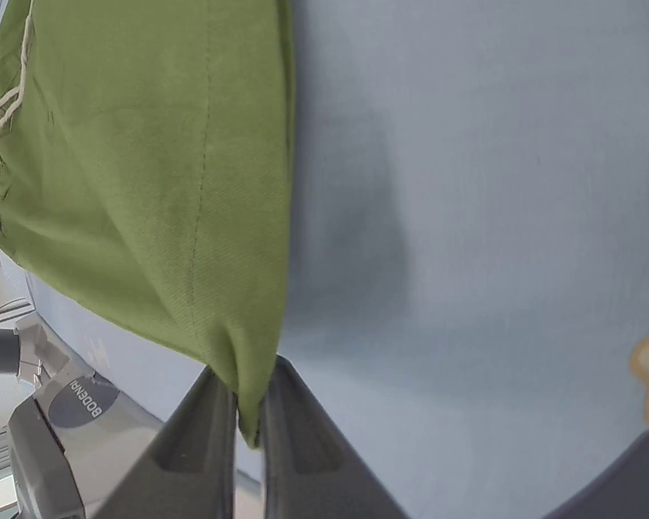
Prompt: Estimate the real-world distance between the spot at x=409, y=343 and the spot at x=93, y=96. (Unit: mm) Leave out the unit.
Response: 169

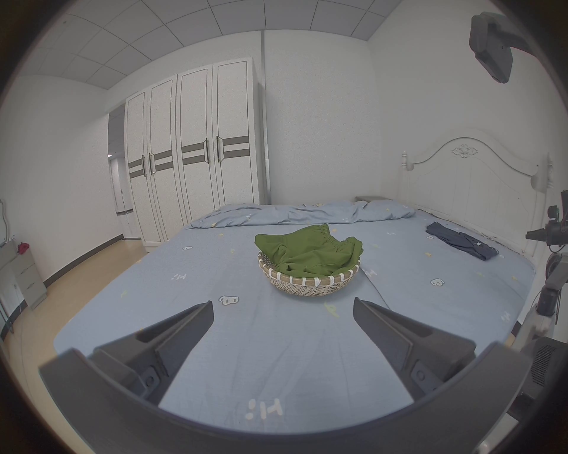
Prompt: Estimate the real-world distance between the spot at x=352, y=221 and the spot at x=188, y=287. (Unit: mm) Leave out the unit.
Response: 896

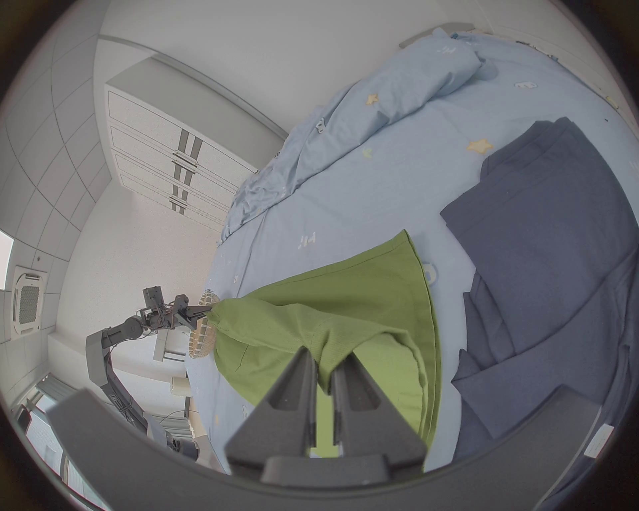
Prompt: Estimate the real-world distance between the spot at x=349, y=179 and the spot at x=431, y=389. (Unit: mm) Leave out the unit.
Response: 354

